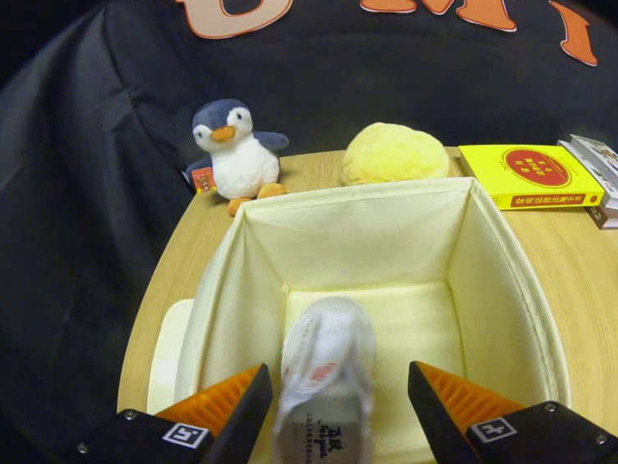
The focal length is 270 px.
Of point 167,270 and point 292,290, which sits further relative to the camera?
point 167,270

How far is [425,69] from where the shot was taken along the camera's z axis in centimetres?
45.6

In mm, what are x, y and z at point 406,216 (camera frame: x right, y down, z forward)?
(80, -16, 214)

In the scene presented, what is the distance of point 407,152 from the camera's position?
1.117ft

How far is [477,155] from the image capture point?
42.0cm

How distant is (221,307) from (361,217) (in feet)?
0.446

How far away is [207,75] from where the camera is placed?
57.0cm

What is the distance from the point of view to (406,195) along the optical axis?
0.200 meters

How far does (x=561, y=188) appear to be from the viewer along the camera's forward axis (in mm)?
298

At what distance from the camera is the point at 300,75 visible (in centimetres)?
54.2

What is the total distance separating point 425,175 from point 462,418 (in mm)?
345

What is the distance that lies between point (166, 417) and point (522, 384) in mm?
190

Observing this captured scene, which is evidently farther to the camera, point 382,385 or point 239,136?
point 239,136

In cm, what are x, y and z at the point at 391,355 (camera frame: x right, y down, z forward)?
(8.4, 14.6, 24.5)

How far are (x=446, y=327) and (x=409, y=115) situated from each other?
54.6 centimetres

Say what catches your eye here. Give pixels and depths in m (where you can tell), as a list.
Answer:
- wooden table [584,280]
- open storage box [501,280]: 0.147 m

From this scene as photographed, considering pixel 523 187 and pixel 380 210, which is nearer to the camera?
pixel 380 210

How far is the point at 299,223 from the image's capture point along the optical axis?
23.6 cm
